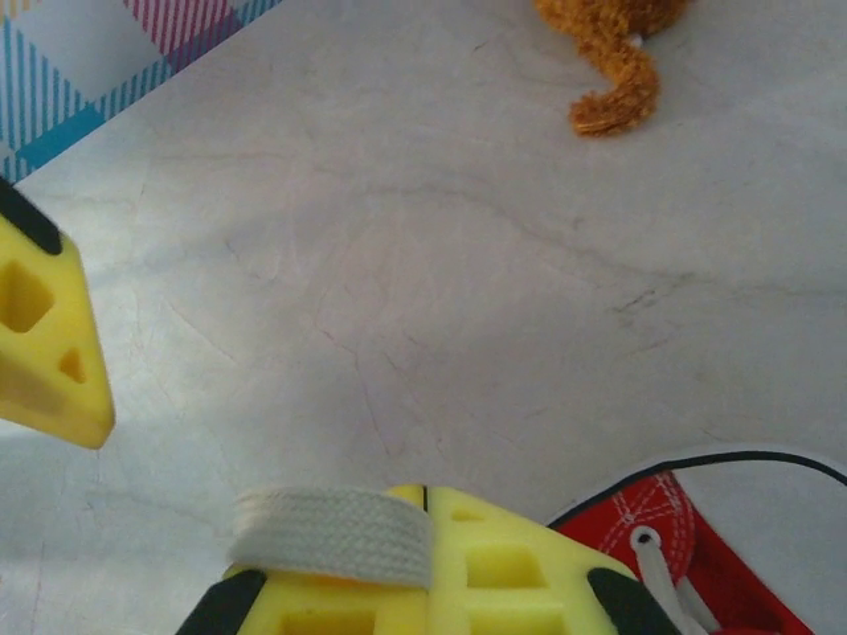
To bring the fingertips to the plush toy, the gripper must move 4.4 inches right, 3.6 inches up and 11.5 inches forward.
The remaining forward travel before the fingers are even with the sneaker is 2.0 inches.
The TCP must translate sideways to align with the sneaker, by 3.9 inches right.
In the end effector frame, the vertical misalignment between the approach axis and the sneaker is 2.4 inches down.
